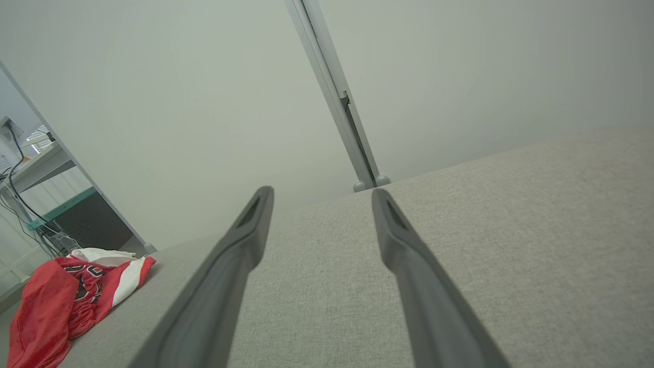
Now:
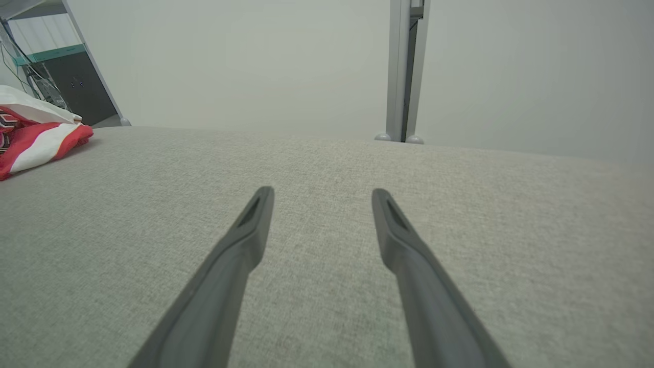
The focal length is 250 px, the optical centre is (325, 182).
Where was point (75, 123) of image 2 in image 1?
[139, 258]
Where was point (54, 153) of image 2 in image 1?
[137, 283]
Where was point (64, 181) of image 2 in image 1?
[159, 296]
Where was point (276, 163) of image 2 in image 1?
[292, 234]
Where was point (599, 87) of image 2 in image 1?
[482, 100]
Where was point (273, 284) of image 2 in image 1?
[316, 292]
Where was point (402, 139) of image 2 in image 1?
[374, 182]
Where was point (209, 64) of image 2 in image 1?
[211, 178]
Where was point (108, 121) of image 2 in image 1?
hidden
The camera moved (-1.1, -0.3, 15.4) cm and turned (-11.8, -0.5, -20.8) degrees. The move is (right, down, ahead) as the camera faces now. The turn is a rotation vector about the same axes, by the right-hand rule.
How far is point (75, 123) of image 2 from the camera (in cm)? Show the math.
In image 1: (139, 258)
Lens distortion: too large to triangulate
Depth ≈ 36.7 cm
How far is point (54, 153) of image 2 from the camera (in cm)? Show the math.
In image 1: (137, 283)
Lens distortion: too large to triangulate
Depth ≈ 31.3 cm
